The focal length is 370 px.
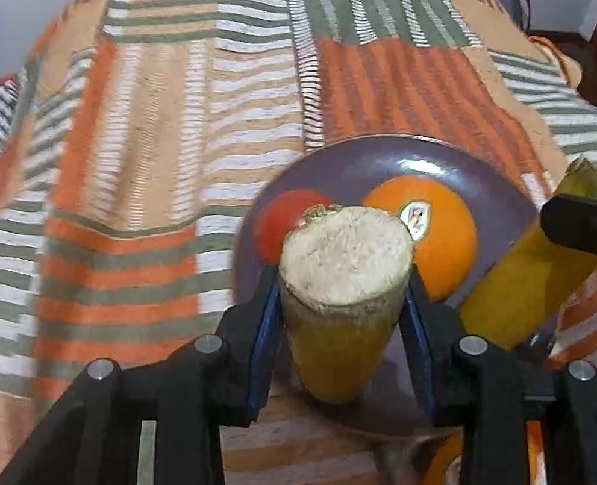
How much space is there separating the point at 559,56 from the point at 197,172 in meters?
0.480

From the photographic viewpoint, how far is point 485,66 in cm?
31.3

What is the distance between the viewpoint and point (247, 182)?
23.4 cm

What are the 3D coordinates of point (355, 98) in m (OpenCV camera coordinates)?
(0.045, -0.115, 0.279)

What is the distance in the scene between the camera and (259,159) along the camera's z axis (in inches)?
9.59

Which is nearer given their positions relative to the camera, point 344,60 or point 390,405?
point 390,405

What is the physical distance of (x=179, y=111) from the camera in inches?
11.01

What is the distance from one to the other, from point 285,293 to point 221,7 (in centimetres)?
33.6

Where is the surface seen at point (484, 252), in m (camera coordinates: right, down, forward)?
(0.111, 0.009, 0.205)

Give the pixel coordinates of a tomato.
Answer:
(285, 217)

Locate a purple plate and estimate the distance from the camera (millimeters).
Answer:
(337, 163), 237 millimeters

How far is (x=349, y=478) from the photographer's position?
0.152 m

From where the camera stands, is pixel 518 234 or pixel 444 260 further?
pixel 518 234

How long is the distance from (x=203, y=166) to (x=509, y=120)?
0.251m

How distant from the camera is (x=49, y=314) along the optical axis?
17.8 centimetres

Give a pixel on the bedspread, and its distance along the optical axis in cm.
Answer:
(222, 154), 24.8 cm

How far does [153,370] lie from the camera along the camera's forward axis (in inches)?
2.98

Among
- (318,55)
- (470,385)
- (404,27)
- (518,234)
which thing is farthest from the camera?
(404,27)

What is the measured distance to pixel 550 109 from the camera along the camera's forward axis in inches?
10.86

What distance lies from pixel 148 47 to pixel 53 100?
11.7cm
